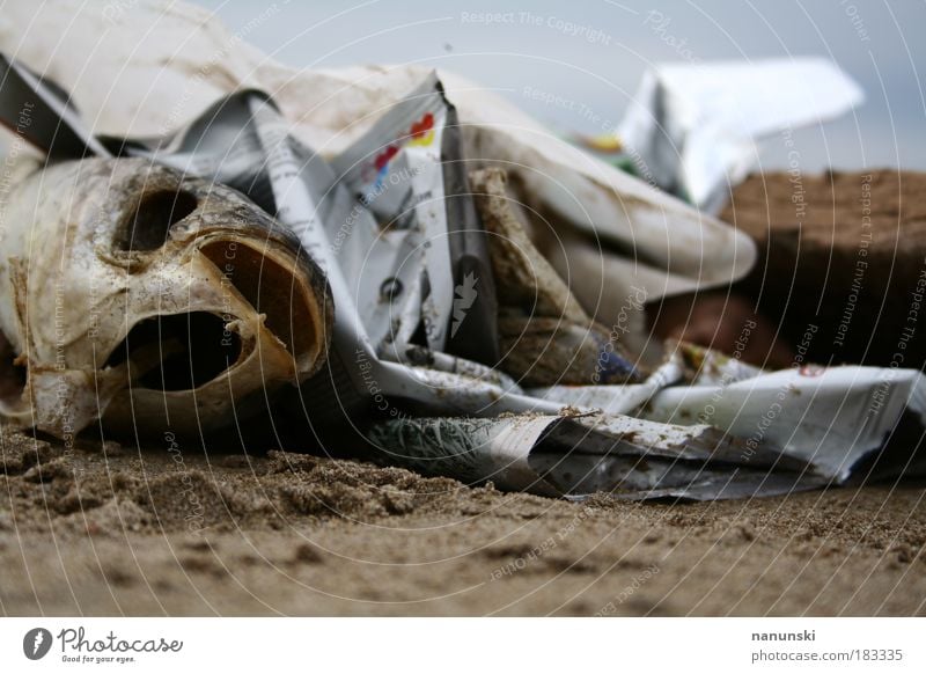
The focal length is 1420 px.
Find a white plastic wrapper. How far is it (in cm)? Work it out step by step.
Pixel: (726, 118)
Endpoints: (631, 151), (849, 77)
Apparent size = √((849 − 631)² + (151 − 77)²) = 230 px
Actual size ≈ 12.0 cm
Distance = focal length × actual size ÷ apparent size = 1420 × 12.0 ÷ 230 = 74.1 cm
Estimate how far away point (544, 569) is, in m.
0.425
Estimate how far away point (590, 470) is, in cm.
46.6
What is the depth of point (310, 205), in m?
0.514
